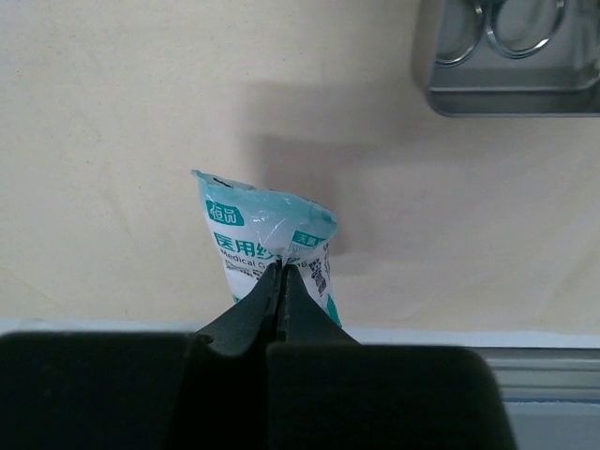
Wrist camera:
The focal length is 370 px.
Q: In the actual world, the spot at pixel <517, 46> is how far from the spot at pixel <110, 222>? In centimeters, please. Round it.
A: 23 cm
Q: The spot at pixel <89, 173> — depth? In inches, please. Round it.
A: 8 in
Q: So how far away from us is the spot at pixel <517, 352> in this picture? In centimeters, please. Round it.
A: 29 cm
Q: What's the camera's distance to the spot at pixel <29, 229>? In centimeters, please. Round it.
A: 22 cm
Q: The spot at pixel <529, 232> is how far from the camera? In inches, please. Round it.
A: 8 in
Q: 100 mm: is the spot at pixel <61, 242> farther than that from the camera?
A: yes
